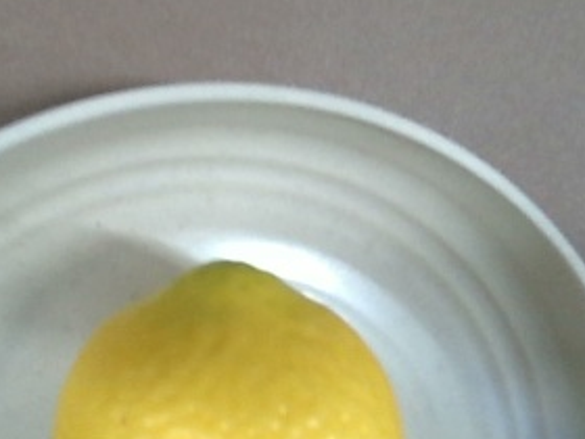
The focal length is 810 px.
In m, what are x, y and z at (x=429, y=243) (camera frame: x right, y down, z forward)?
(0.027, 0.005, 0.164)

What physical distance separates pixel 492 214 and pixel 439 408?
0.044 meters

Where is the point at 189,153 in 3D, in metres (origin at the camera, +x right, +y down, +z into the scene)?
(-0.019, -0.012, 0.147)

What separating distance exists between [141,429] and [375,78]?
92 millimetres

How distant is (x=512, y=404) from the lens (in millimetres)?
176

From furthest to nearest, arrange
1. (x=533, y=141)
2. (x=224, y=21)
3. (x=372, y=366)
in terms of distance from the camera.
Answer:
(x=533, y=141) > (x=224, y=21) > (x=372, y=366)

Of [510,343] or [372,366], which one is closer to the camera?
[372,366]

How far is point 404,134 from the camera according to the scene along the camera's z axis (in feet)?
0.495

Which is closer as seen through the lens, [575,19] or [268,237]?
[268,237]

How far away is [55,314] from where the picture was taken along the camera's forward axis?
0.485 feet

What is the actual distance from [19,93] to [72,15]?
0.018 meters

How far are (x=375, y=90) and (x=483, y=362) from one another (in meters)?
0.062

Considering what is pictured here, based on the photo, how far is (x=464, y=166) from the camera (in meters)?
0.156

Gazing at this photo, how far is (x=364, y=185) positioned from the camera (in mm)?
158

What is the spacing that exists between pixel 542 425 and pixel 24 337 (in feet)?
0.359

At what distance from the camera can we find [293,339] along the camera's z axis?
0.435 ft

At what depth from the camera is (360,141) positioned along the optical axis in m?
0.152

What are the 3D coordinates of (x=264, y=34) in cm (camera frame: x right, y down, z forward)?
(-0.6, -3.8, 16.8)

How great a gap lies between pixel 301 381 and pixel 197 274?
0.030m

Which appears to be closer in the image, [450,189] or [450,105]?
[450,189]

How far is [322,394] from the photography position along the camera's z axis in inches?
5.07

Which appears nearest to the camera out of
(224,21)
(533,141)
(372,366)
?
(372,366)

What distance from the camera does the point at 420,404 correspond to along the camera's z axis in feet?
0.569
